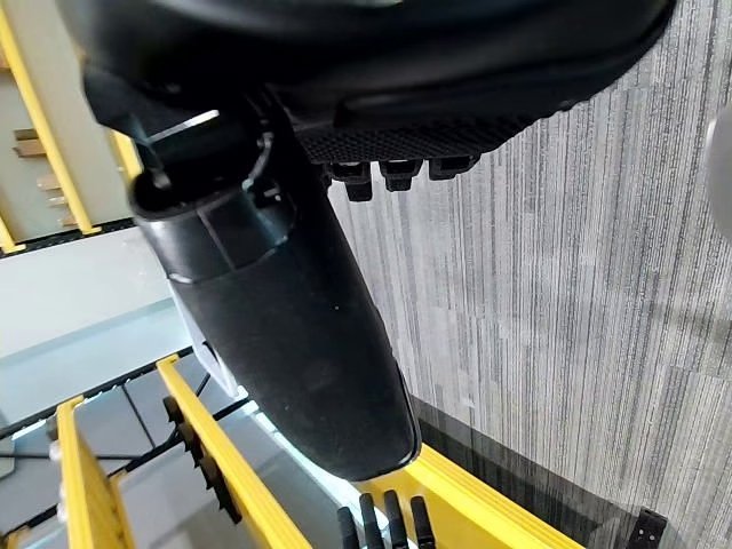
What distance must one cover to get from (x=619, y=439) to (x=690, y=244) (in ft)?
1.332

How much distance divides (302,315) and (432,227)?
82.1cm

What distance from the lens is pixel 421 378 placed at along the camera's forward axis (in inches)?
42.26

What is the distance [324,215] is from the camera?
6.7 cm

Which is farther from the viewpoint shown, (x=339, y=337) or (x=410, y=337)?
(x=410, y=337)

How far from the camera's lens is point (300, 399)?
73 millimetres

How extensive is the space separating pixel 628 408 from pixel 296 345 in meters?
0.803

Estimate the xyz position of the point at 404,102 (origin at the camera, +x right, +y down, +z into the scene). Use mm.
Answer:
(6, -29, 54)

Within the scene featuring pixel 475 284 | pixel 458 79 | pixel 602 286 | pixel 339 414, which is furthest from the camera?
pixel 475 284

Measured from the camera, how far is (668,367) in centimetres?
57.4

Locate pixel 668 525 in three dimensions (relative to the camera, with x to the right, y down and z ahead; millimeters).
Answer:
(587, 464, 648)

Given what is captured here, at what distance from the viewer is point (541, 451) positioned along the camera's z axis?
2.714ft

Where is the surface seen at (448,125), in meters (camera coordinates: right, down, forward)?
(0.016, -0.030, 0.065)

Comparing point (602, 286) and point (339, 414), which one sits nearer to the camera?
point (339, 414)

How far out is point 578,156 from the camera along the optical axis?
57.0 centimetres

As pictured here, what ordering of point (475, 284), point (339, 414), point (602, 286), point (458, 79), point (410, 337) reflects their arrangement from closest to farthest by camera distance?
point (458, 79), point (339, 414), point (602, 286), point (475, 284), point (410, 337)

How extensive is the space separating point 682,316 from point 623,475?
37.0 cm

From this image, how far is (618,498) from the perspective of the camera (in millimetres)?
714

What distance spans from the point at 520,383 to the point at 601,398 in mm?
163

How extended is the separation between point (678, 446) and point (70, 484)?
1.452 meters

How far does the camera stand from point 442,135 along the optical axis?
0.228 ft

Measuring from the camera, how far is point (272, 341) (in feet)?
0.218
